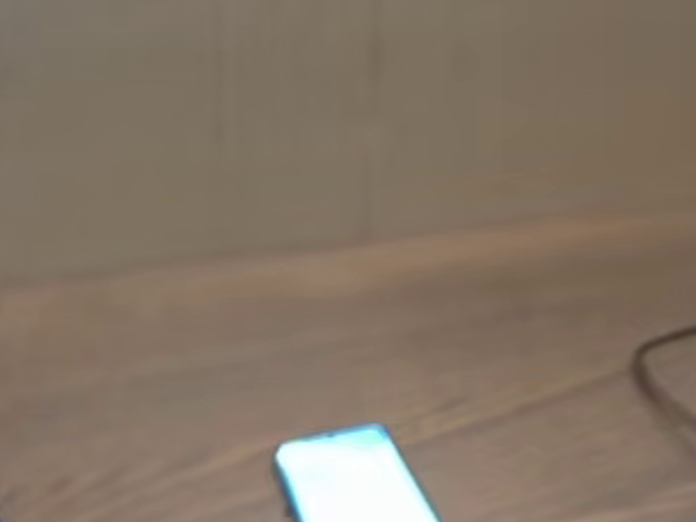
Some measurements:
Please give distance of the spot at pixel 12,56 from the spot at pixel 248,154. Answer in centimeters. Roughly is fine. Roughly 20 centimeters in a straight line.
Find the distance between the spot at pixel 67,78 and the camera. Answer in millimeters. I'd say 581 millimeters.
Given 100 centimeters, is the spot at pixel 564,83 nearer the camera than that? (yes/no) yes
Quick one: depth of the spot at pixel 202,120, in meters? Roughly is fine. About 0.63 meters from the camera.
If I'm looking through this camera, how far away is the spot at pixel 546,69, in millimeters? It's roughly 734 millimeters from the lens.
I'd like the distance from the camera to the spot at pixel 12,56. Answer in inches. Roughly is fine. The spot at pixel 12,56 sits about 22 inches away.
